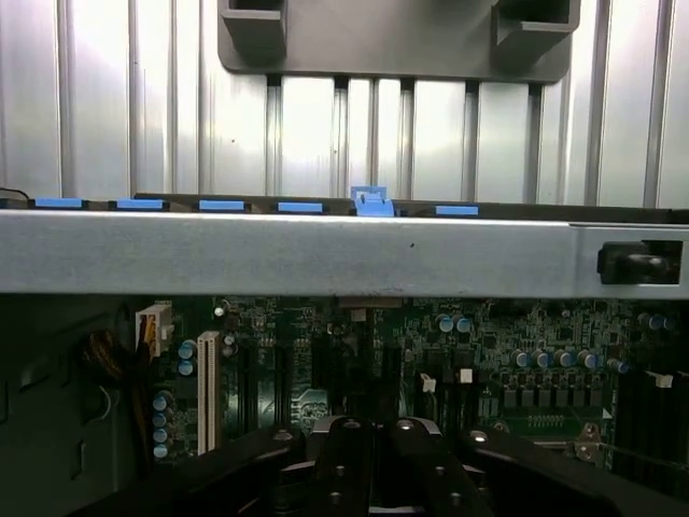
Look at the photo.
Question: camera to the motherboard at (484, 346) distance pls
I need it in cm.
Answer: ~24.6 centimetres

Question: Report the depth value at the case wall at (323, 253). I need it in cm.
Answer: ~8.8 centimetres

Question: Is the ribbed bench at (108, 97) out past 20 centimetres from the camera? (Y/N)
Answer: Y

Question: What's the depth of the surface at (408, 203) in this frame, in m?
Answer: ~0.241 metres

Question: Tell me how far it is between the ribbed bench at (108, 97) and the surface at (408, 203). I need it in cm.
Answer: ~18.5 centimetres

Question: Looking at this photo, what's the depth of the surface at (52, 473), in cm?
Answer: ~16.3 centimetres

